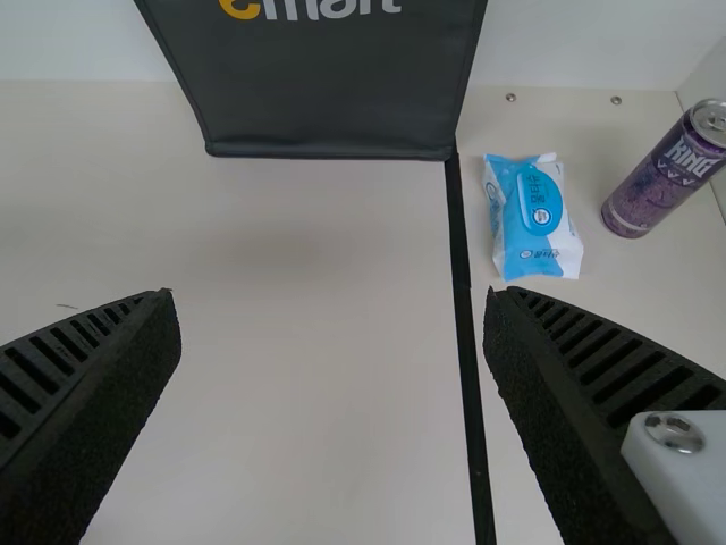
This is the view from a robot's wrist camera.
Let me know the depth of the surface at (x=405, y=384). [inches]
16.8
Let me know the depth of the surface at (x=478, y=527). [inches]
14.8
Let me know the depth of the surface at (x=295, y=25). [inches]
14.8
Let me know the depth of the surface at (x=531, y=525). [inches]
14.9
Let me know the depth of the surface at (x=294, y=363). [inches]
17.1
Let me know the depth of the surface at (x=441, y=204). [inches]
20.1
